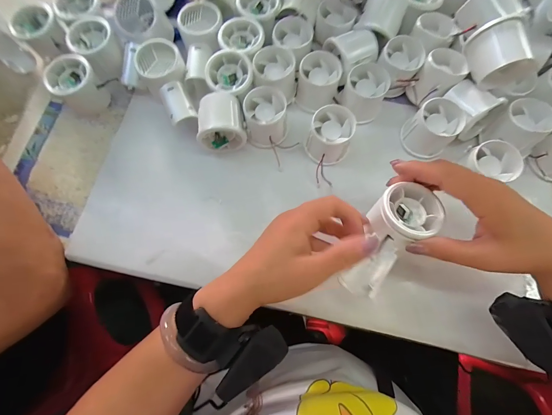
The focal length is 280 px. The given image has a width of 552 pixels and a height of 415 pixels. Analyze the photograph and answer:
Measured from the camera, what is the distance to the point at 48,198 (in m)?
0.35

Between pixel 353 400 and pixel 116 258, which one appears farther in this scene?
pixel 116 258

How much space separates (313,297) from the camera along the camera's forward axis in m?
0.32

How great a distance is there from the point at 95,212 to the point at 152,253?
0.08 m

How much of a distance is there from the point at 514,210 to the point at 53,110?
0.54 metres

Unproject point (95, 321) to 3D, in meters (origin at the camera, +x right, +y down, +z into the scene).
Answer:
(-0.389, 0.245, 0.601)

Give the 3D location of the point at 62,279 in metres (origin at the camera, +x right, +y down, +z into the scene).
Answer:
(-0.238, 0.080, 0.312)

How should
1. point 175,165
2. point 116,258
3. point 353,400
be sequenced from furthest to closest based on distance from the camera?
1. point 175,165
2. point 116,258
3. point 353,400

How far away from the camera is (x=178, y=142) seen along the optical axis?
1.201ft

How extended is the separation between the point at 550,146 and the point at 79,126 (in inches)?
23.39

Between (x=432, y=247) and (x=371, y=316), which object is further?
(x=371, y=316)

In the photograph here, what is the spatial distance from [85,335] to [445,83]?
765 mm

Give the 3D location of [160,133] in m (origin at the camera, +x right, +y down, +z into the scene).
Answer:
(-0.151, -0.096, 0.366)

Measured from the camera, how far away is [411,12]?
0.36 m

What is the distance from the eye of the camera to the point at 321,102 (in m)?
0.36

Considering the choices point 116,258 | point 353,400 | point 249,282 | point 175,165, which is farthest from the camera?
point 175,165

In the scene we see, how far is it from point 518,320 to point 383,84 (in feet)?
0.91

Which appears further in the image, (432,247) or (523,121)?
(523,121)

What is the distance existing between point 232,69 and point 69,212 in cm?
26.8

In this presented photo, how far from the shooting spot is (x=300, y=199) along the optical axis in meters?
0.35

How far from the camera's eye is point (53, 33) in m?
0.37

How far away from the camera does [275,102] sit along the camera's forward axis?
0.34m

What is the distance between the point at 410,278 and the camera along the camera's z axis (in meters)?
0.33
